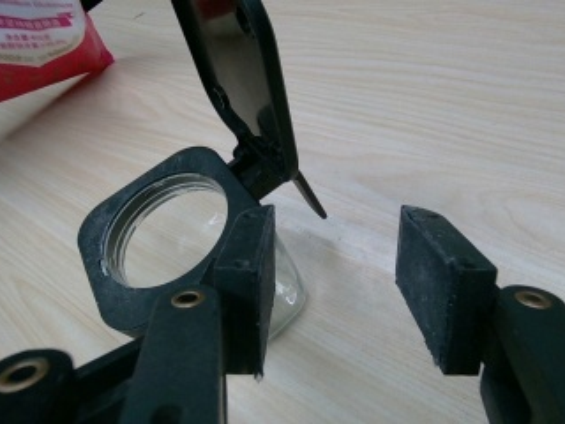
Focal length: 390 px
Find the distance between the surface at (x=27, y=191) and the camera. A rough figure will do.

35 centimetres

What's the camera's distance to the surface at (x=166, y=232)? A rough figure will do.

27 centimetres

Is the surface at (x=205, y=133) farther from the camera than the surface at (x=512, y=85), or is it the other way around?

The surface at (x=205, y=133)

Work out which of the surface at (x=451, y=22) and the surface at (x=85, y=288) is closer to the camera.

The surface at (x=85, y=288)

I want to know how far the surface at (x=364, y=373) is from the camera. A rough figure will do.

18 centimetres

